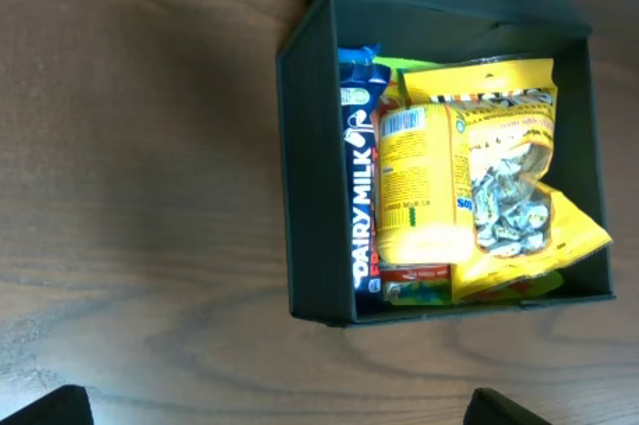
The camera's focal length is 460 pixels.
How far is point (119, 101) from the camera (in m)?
0.280
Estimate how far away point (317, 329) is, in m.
0.311
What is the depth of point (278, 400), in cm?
29.8
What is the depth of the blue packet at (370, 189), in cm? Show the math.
Physical size ≈ 15.8 cm
Opposite edges: (363, 46), (376, 297)
Size in pixels = √((376 - 363)² + (297 - 46)²) = 251 px
Distance from the camera = focal length × physical size / size in pixels = 460 × 15.8 / 251 = 29.0 cm
